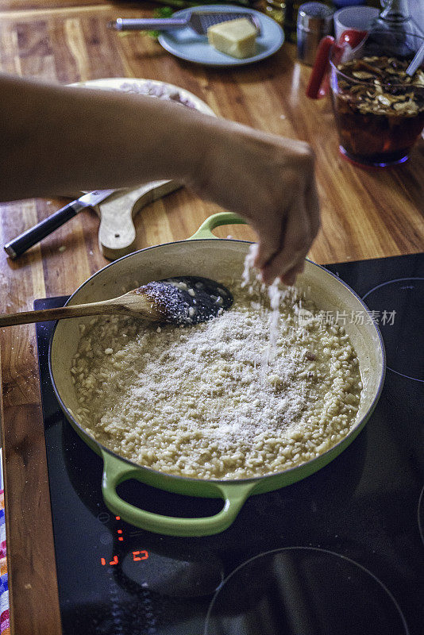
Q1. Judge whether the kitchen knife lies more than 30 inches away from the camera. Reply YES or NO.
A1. YES

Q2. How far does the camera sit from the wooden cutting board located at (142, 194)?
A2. ~39.0 inches

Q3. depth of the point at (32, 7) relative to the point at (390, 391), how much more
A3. ~18.8 inches

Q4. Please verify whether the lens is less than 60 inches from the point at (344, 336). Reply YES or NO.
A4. YES

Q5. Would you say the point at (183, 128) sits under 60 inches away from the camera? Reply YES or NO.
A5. YES

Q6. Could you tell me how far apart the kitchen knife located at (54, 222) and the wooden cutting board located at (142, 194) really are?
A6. ~4.2 inches

